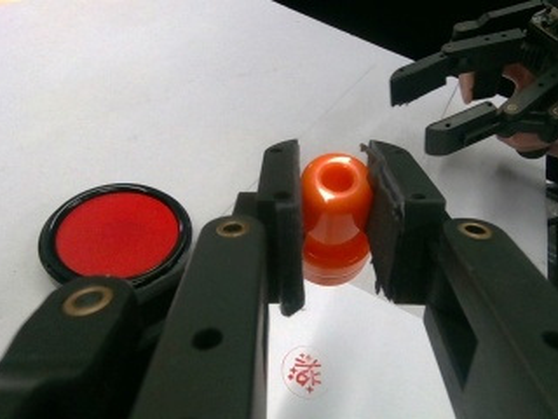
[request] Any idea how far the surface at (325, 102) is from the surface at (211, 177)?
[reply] 14.8 centimeters or so.
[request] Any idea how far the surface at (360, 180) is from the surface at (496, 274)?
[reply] 4.6 centimeters or so.
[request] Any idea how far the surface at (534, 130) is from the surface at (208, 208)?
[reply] 19.3 centimeters or so.
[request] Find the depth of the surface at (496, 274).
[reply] 6.1 centimeters, roughly.
